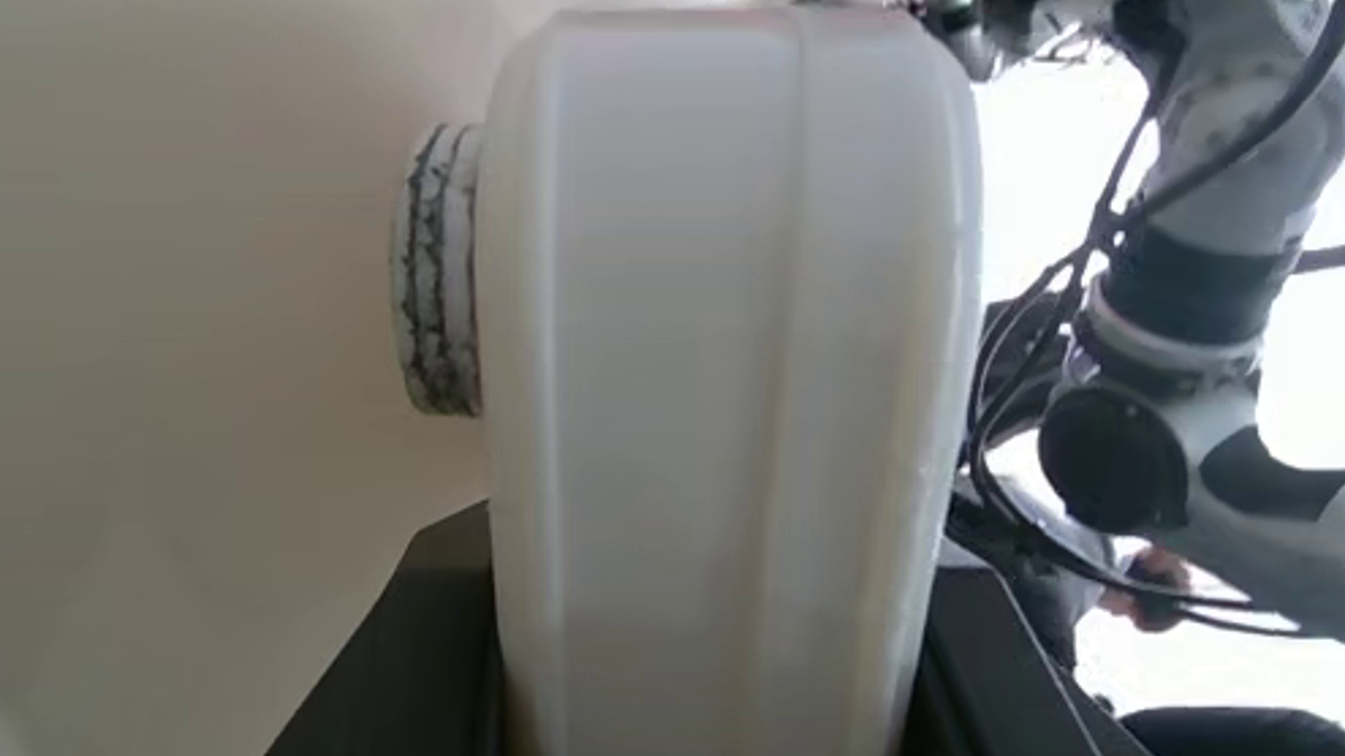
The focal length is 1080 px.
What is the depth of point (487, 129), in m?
0.060
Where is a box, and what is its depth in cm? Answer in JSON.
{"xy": [729, 479], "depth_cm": 5.8}
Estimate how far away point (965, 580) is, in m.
0.072
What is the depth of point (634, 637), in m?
0.061
